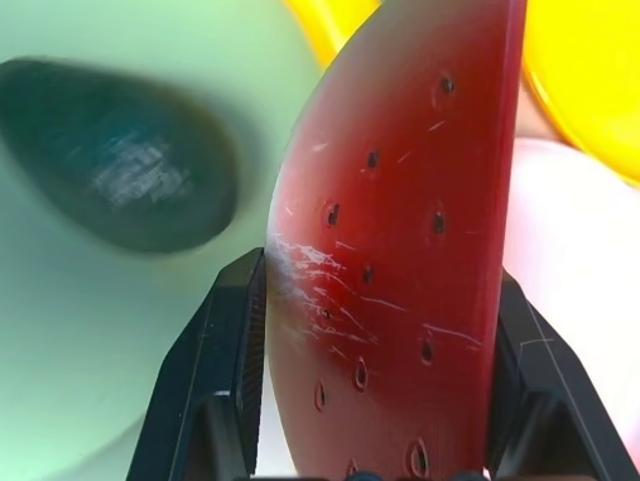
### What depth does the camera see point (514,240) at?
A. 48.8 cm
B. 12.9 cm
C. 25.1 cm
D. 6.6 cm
C

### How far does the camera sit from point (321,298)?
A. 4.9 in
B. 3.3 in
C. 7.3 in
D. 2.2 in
A

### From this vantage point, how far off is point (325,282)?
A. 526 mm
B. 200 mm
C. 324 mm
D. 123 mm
D

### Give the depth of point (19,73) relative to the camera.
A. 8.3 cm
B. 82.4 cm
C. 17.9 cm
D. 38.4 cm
C

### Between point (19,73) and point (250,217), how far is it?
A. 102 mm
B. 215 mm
A

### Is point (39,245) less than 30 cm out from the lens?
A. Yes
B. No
A

